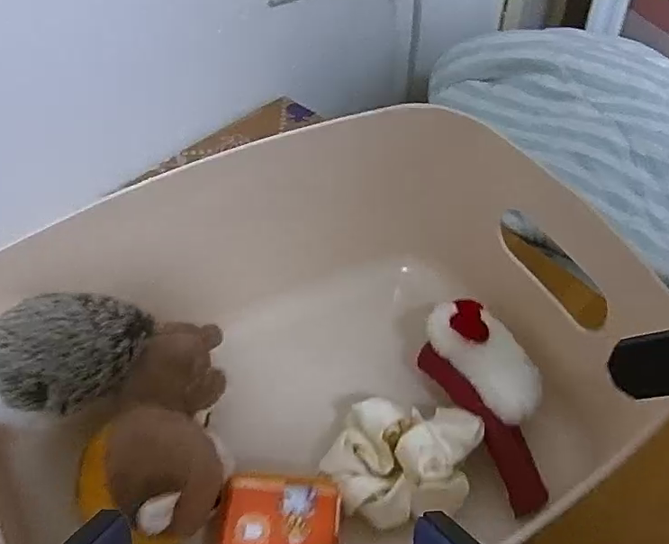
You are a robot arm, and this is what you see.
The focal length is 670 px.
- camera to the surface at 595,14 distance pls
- 74.4 cm
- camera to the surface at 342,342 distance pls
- 37.6 cm
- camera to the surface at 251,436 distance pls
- 33.5 cm
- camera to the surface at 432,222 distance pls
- 38.3 cm
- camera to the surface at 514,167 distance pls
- 33.4 cm
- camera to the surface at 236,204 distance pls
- 33.0 cm
